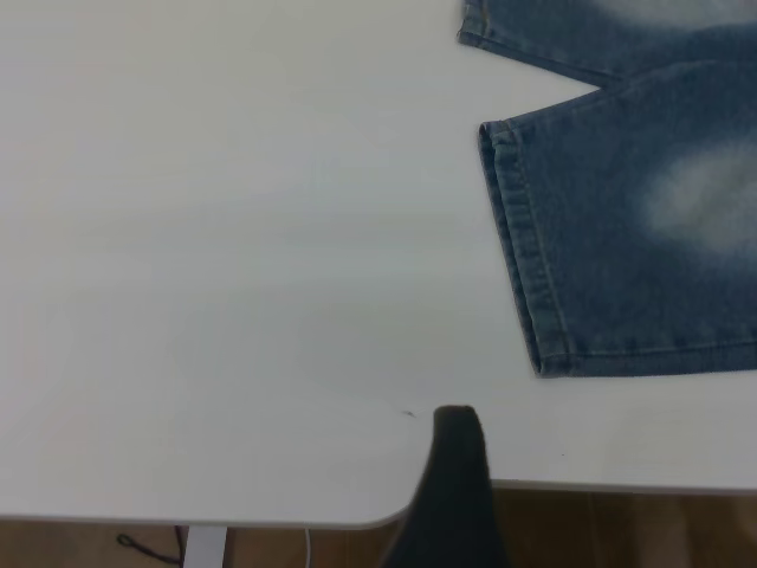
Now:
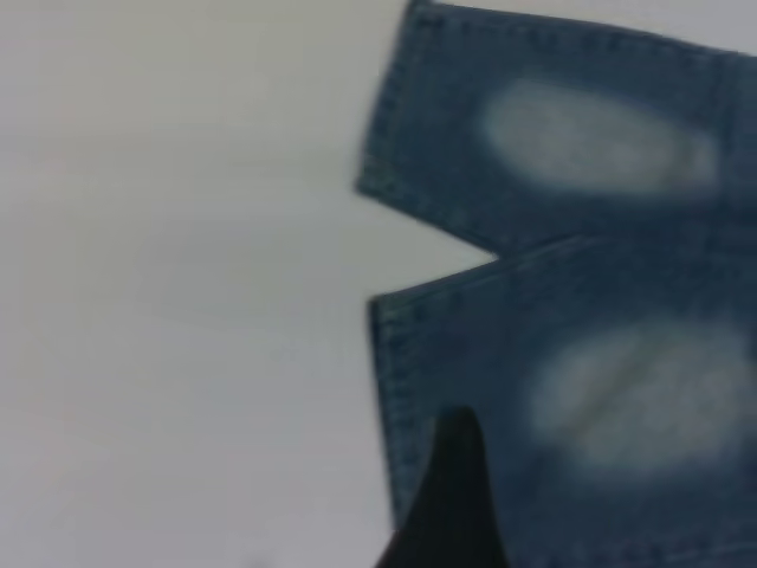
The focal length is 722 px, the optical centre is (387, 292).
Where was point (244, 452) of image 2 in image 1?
[380, 246]
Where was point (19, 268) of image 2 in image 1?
[184, 117]
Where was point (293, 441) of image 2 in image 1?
[422, 237]
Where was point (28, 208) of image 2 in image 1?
[187, 72]
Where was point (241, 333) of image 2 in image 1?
[370, 155]
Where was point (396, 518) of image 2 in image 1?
[518, 290]
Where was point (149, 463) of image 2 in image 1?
[302, 256]
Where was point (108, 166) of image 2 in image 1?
[248, 35]
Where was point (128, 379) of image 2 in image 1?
[279, 194]
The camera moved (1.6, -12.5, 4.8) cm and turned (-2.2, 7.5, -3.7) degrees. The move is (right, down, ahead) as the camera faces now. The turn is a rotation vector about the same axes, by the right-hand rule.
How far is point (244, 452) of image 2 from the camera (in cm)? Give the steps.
Same point in image 1: (380, 246)
Lens distortion: small
With the camera's turn undone = (380, 246) rotated by (2.2, -7.5, 3.7) degrees = (289, 214)
Disparity in y = 214 - 452 = -238 px
Pixels from centre = 214 - 292 = -78 px
Depth = (focal length × move down - pixels from centre × move ahead) / disparity = (722 × (-12.5) - (-78) × 4.8) / (-238) = (-9025 - (-374.4)) / (-238) = -8650.6 / (-238) = 36.3 cm
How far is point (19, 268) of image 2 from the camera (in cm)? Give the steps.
Same point in image 1: (184, 117)
Lens distortion: small
With the camera's turn undone = (184, 117) rotated by (2.2, -7.5, 3.7) degrees = (88, 62)
Disparity in y = 62 - 268 = -206 px
Pixels from centre = 62 - 292 = -230 px
Depth = (focal length × move down - pixels from centre × move ahead) / disparity = (722 × (-12.5) - (-230) × 4.8) / (-206) = (-9025 - (-1104)) / (-206) = -7921 / (-206) = 38.5 cm
